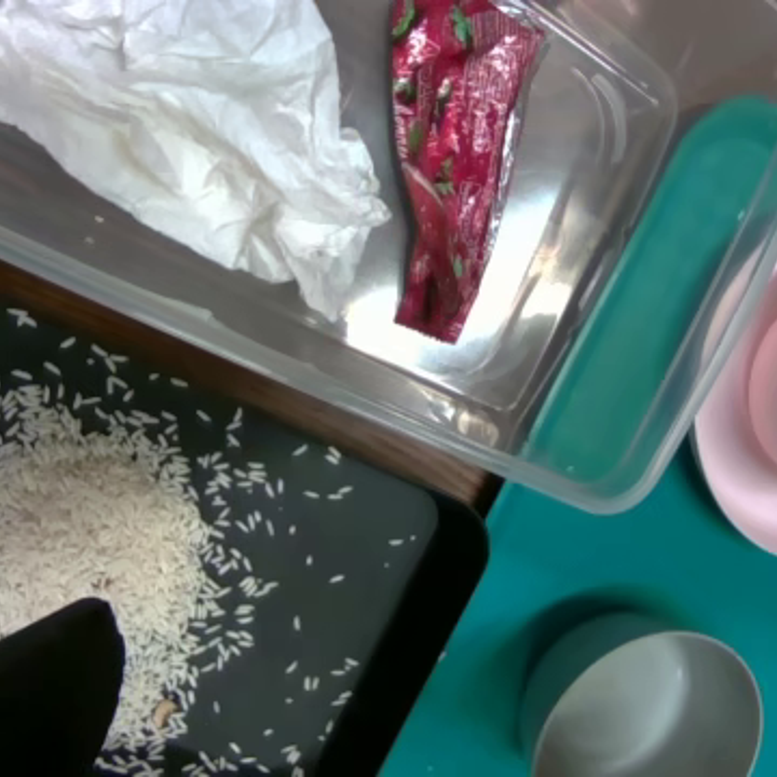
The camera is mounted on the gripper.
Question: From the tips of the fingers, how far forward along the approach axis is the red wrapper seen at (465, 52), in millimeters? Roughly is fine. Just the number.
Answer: 213

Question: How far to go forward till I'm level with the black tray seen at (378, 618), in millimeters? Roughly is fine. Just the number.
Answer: 173

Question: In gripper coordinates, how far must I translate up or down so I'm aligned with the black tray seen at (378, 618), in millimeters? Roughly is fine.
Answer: 164 down

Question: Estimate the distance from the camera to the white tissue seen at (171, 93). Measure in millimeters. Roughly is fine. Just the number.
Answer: 233

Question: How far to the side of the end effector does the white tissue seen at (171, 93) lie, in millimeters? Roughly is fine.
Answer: 97 to the left

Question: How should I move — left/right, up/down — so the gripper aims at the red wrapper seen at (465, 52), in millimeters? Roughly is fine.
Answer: 1 to the right, 71 up

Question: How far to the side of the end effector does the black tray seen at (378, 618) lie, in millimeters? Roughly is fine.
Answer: 38 to the left

